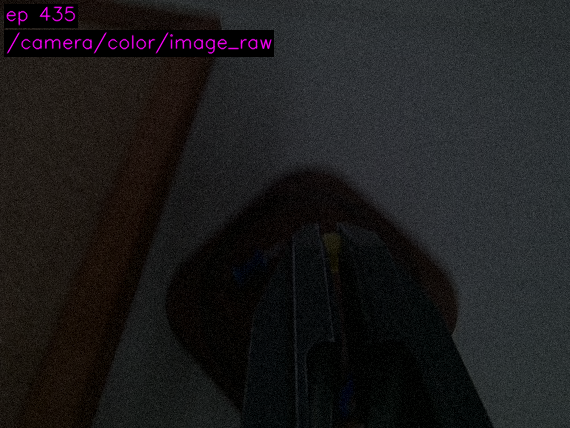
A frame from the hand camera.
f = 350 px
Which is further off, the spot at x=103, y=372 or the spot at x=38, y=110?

spot at x=38, y=110

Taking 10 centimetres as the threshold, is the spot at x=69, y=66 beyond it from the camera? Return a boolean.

True

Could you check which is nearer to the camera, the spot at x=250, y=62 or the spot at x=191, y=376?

spot at x=191, y=376

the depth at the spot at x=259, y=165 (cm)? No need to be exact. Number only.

16

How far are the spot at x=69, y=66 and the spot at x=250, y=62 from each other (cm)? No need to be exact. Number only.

9

